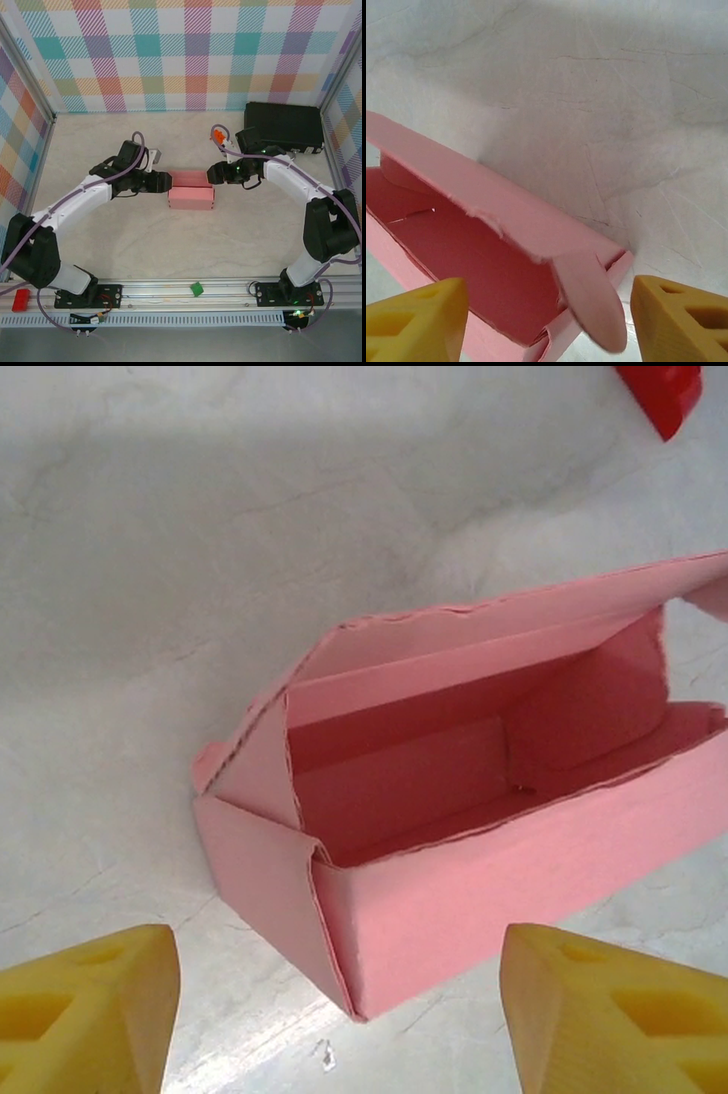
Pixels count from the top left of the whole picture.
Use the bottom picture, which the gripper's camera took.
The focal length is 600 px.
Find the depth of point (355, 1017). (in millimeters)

Point (355, 1017) sits about 132 mm away.

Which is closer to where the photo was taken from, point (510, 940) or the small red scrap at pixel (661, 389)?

That would be point (510, 940).

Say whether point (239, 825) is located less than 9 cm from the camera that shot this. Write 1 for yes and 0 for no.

0

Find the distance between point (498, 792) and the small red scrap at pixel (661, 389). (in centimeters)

Approximately 26.0 cm.

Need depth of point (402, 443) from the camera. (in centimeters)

Point (402, 443) sits about 27.7 cm away.

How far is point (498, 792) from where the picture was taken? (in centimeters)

Roughly 27.9 cm from the viewpoint.

